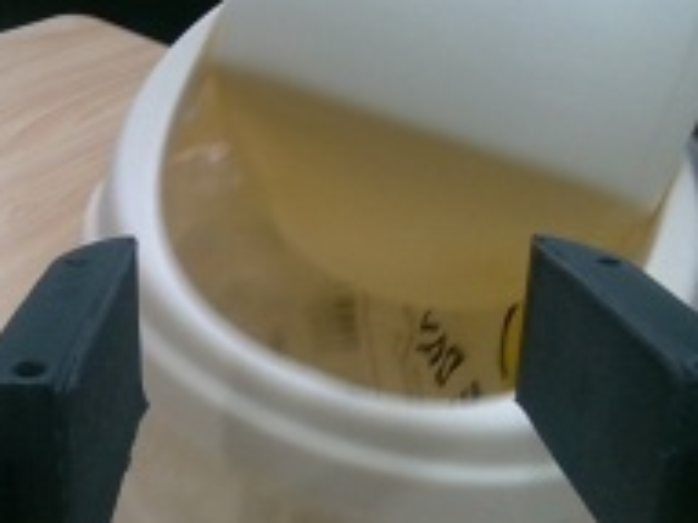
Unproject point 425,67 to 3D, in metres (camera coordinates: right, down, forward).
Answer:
(0.014, -0.036, 0.149)

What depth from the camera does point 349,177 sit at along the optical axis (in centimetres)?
16.7

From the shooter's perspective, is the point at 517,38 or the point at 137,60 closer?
the point at 517,38

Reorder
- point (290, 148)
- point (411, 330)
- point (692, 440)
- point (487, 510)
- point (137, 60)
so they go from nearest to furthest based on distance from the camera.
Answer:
1. point (692, 440)
2. point (487, 510)
3. point (290, 148)
4. point (411, 330)
5. point (137, 60)

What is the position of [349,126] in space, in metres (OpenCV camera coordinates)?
(0.000, -0.027, 0.158)

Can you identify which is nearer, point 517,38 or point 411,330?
point 517,38

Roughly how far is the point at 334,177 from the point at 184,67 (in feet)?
0.13

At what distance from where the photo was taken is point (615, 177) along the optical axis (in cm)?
15.2

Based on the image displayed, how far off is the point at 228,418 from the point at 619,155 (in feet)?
0.28

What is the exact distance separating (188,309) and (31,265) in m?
0.26

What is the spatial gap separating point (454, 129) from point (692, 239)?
0.05 m

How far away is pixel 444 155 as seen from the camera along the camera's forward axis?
0.15m

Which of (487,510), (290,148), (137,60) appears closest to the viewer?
(487,510)

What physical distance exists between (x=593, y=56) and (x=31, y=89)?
457 millimetres

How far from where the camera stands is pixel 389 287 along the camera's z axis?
19.0 centimetres

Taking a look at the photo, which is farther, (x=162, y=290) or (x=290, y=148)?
(x=290, y=148)

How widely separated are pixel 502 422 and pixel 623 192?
5.0cm

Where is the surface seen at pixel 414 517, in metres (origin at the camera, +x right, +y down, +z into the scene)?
(0.011, 0.043, 0.137)

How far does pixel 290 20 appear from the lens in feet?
0.51

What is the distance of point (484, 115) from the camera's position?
0.15 metres

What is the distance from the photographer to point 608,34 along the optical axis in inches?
5.70

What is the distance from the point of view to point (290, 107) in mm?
161

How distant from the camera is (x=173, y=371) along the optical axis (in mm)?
138
